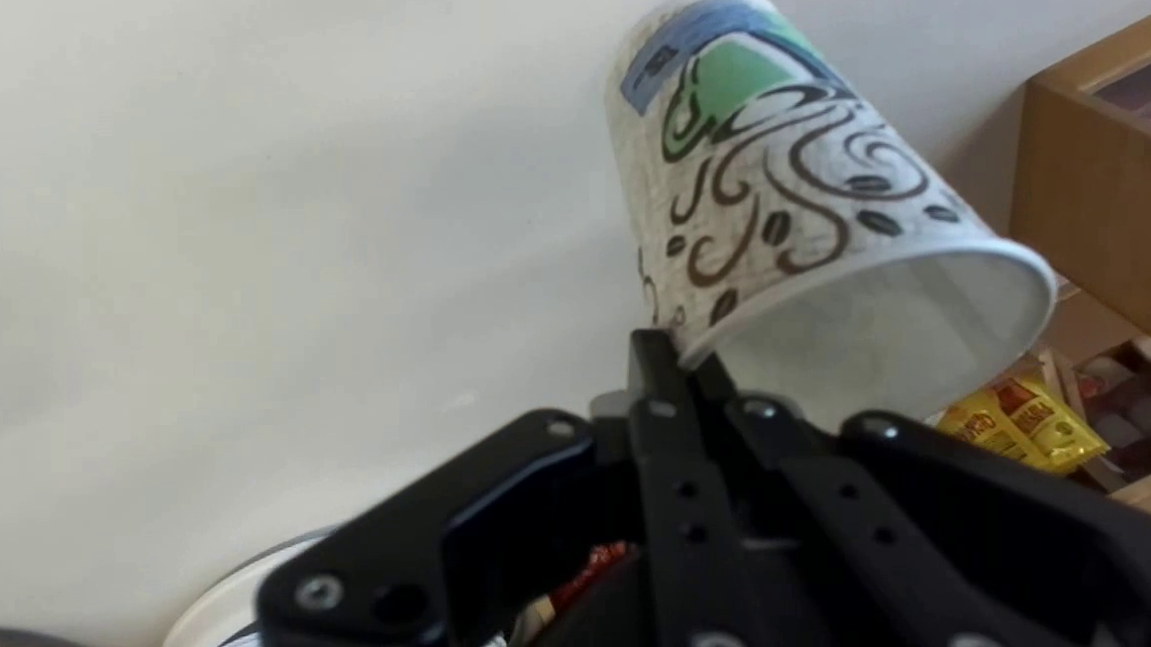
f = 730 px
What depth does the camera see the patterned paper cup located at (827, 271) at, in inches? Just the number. 5.0
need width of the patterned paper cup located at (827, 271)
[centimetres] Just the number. 6.4
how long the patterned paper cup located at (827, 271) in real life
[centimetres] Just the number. 12.2
